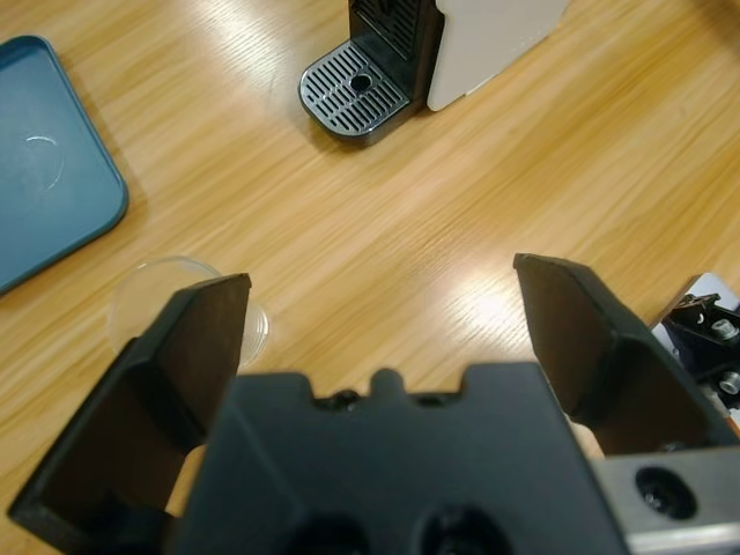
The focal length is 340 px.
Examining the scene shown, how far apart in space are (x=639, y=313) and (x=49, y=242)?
1.670ft

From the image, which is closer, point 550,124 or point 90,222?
point 90,222

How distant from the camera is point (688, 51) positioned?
362 millimetres

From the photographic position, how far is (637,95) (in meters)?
0.345

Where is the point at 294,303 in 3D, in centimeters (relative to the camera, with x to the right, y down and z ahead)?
(-7.0, 0.3, 28.8)

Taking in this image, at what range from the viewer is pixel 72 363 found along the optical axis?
0.881 ft

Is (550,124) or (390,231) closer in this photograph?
(390,231)

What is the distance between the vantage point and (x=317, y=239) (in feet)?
0.982

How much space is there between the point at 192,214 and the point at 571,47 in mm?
412

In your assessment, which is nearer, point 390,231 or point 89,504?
point 89,504

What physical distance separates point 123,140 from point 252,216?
5.53 inches

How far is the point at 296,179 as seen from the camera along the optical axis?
1.013 ft

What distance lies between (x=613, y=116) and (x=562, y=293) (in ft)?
1.170

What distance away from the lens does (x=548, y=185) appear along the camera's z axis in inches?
12.60

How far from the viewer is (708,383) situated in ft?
0.855

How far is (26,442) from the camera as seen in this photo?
0.256 meters

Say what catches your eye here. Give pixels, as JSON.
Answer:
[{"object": "cup", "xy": [146, 297]}]

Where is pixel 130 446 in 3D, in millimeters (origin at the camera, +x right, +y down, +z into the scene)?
(-51, 30, 69)
